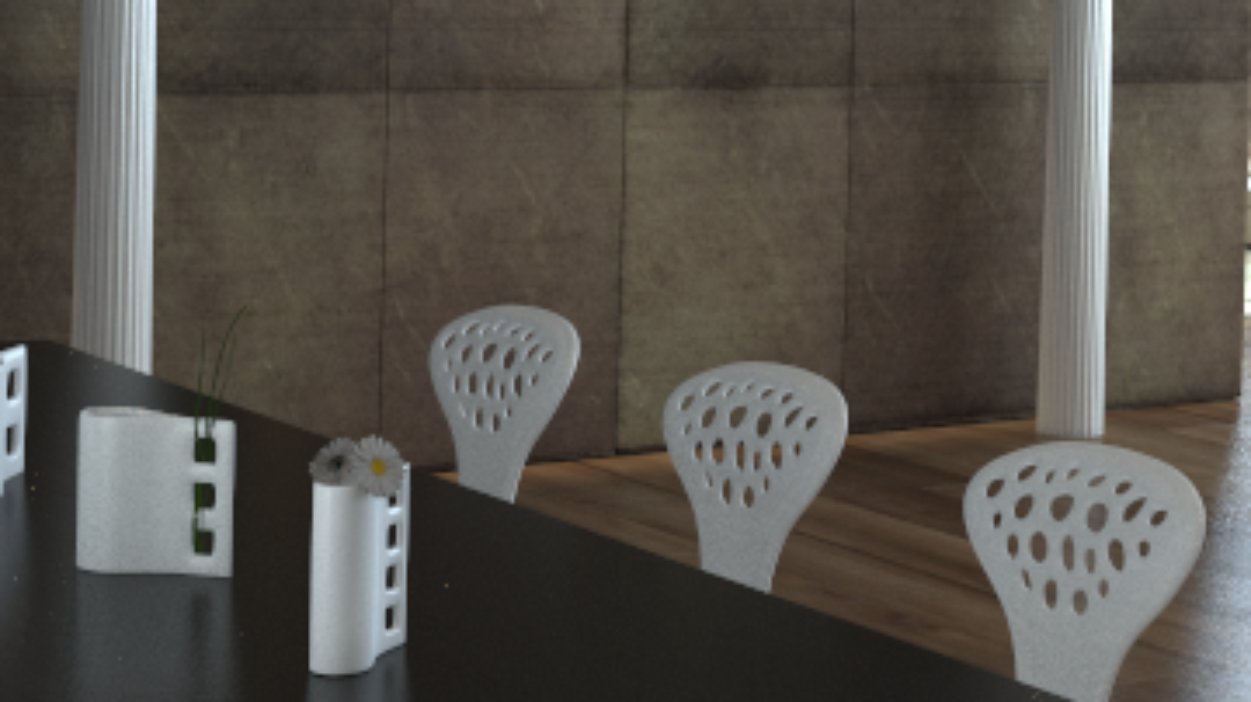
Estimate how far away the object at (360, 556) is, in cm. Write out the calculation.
Edges: (359, 438), (357, 673)
Real size ≈ 23.5 cm
Apparent size = √((359 - 357)² + (673 - 438)²) = 235 px
Focal length ≈ 3080 px
Depth = focal length × real size / apparent size = 3080 × 23.5 / 235 = 308.0 cm
